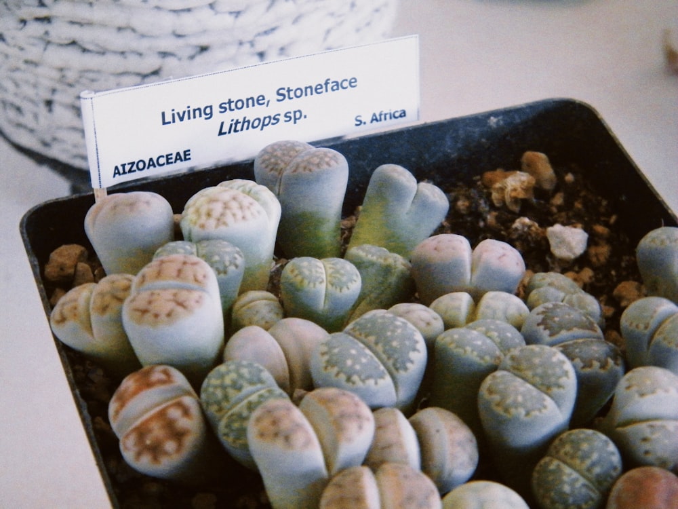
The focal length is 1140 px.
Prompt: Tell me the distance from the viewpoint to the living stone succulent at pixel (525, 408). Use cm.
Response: 19.5 centimeters from the camera.

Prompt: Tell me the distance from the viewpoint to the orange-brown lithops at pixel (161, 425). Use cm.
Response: 19.5 centimeters from the camera.

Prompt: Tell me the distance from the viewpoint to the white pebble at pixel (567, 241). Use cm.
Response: 28.1 centimeters from the camera.

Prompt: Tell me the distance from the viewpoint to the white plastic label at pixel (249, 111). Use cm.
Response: 27.6 centimeters from the camera.

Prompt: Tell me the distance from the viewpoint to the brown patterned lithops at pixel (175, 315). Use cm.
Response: 19.7 centimeters from the camera.

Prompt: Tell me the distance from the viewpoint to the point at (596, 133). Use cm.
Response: 29.9 centimeters from the camera.

